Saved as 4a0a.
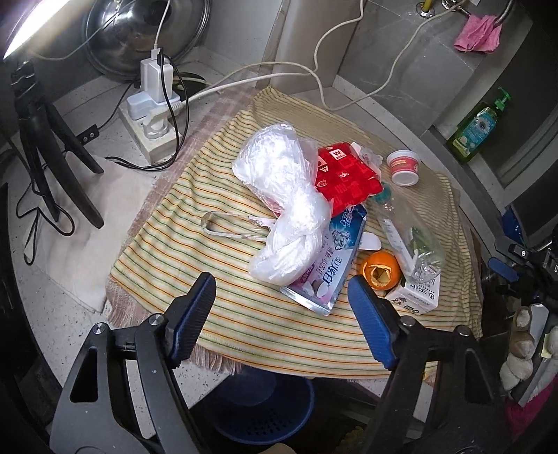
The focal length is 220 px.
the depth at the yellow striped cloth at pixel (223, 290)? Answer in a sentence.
It's about 19.8 cm away.
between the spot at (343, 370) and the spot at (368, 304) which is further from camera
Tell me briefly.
the spot at (343, 370)
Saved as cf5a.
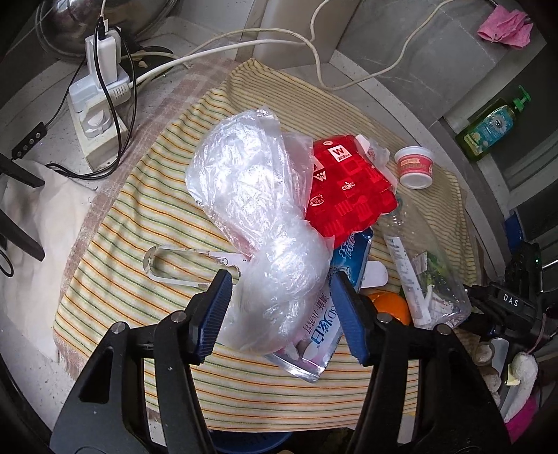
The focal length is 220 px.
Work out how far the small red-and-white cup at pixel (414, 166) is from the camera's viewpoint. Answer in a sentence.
It's 26.5 cm away.
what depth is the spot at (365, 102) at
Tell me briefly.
Looks like 41.1 cm.
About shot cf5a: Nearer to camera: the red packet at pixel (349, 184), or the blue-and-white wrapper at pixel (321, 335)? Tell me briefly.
The blue-and-white wrapper.
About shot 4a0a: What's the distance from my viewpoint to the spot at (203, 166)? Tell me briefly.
Depth: 26.3 cm.
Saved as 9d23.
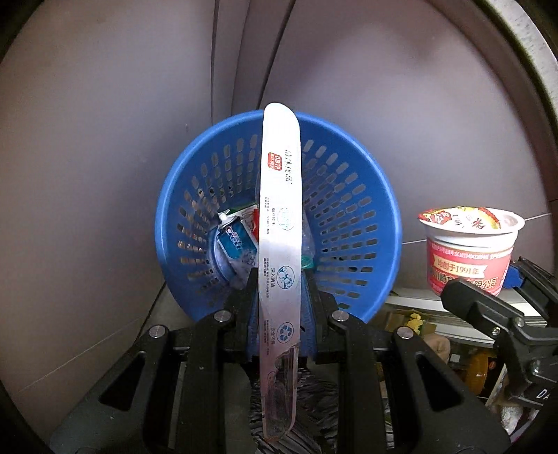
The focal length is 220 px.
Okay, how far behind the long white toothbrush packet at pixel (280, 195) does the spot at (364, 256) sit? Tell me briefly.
Around 13.8 cm deeper.
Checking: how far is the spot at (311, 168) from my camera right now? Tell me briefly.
Roughly 29.4 cm.
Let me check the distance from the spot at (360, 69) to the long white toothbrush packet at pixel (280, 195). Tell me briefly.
Somewhere around 15.5 cm.
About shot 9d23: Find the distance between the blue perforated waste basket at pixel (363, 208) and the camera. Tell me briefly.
Approximately 26.3 cm.
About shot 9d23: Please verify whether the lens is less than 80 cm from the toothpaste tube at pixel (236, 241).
Yes.
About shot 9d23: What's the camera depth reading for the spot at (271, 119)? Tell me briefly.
Around 12.1 cm.
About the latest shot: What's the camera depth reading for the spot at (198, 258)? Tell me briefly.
27.8 cm, roughly.
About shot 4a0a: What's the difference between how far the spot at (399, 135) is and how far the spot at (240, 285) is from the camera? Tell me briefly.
About 31.0 cm.
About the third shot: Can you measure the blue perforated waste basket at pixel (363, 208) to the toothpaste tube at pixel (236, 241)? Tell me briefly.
Somewhere around 20.1 cm.
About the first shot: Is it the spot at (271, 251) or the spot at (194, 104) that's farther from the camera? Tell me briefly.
the spot at (194, 104)
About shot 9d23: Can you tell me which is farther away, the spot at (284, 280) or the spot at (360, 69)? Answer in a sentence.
I'd go with the spot at (360, 69).
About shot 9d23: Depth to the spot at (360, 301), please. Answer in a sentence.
It's about 21.5 cm away.
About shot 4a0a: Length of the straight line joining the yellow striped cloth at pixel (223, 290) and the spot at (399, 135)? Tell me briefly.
approx 59.9 cm
